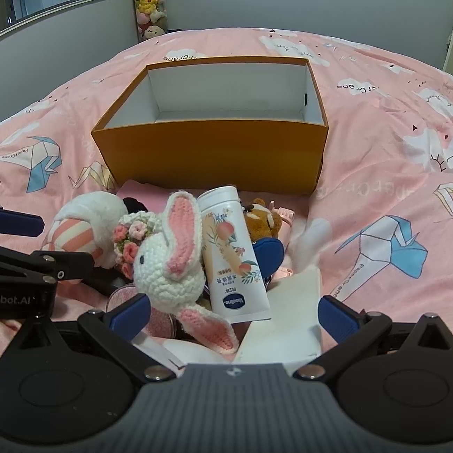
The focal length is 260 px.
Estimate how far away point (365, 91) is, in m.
0.556
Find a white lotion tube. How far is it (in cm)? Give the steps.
Location: (236, 288)
Opposite edges: (214, 188), (244, 321)
Apparent size = √((244 − 214)² + (321 − 188)²) = 136 px
Actual size ≈ 11.3 cm
Distance from the camera = focal length × actual size / apparent size = 260 × 11.3 / 136 = 21.6 cm
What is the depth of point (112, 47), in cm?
147.6
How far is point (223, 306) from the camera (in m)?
0.206
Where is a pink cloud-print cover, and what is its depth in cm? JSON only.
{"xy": [411, 211], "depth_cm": 23.2}
